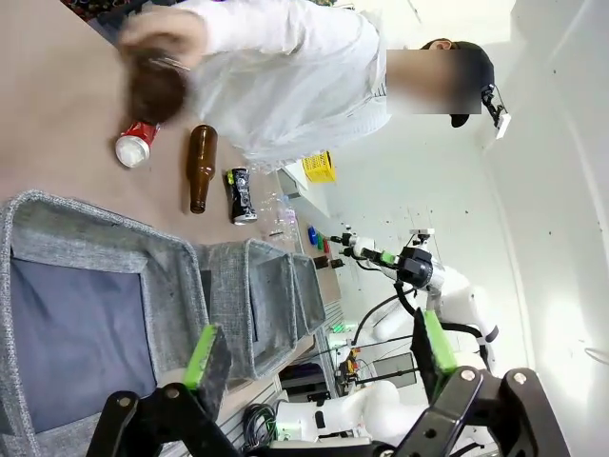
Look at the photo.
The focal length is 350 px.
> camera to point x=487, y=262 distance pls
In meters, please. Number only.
3.170
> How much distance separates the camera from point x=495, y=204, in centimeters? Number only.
319.9
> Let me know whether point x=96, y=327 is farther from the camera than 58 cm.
Nope
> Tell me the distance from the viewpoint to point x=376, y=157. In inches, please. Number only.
137.6
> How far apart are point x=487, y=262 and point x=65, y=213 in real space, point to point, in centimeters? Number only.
359.5
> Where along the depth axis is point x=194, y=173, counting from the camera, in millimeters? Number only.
589
